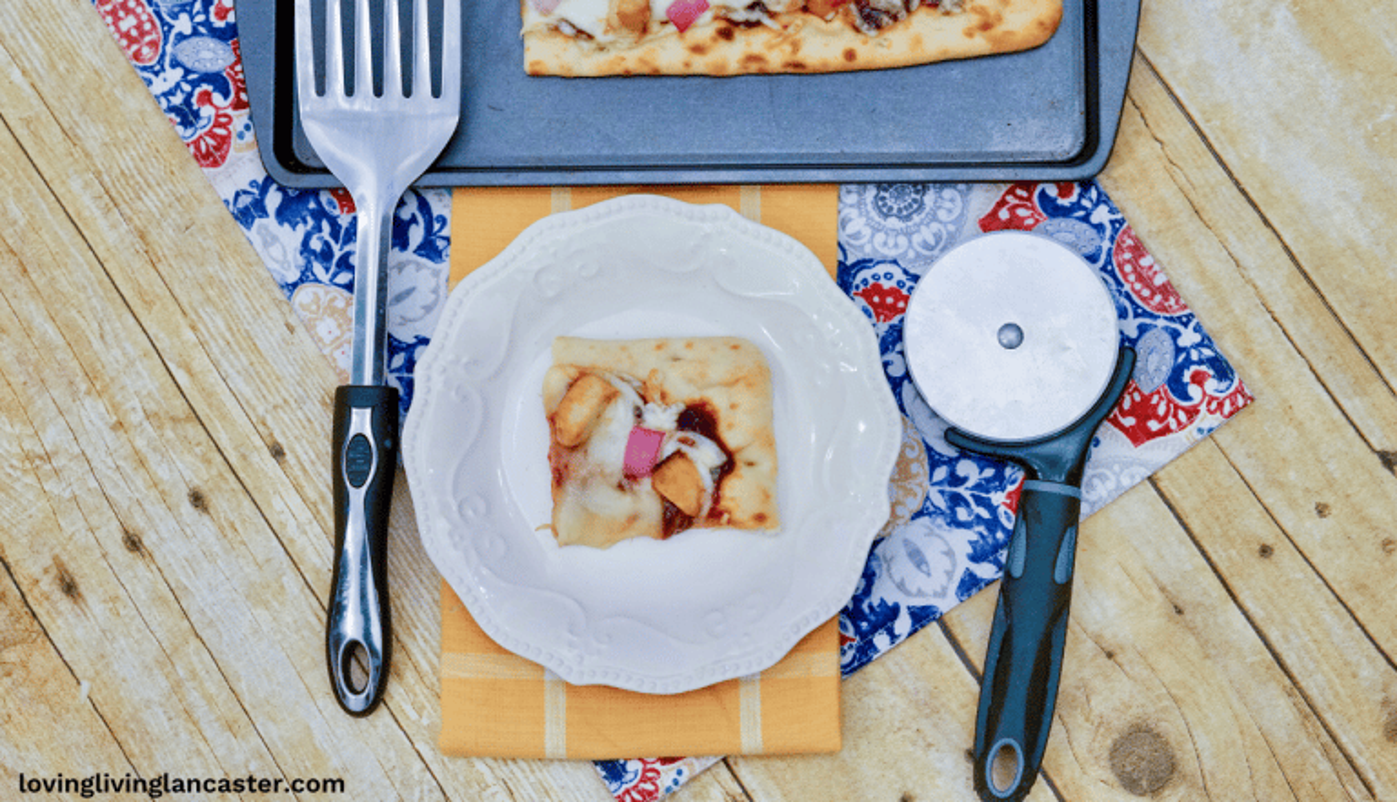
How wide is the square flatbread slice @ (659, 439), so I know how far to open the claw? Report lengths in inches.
4.1in
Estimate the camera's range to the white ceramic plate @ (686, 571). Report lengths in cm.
63.9cm
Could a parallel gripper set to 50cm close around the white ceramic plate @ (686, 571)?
Yes
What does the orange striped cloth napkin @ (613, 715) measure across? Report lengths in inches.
7.5in
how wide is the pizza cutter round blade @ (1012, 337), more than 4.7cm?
Yes
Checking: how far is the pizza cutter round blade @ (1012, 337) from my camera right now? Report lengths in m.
0.614m
